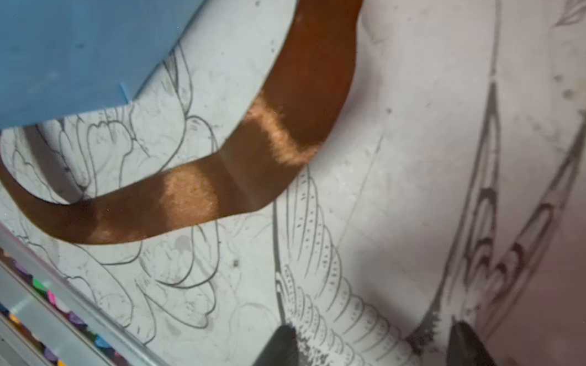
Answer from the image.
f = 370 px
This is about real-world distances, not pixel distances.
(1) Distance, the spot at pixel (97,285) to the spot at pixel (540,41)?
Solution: Somewhere around 19.4 cm.
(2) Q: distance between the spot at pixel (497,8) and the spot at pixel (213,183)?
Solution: Just about 10.3 cm.
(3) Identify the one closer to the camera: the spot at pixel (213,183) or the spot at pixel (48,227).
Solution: It's the spot at pixel (213,183).
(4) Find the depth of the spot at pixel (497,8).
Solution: I'd estimate 7.8 cm.
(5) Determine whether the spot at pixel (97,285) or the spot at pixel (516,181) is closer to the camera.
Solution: The spot at pixel (516,181) is closer.
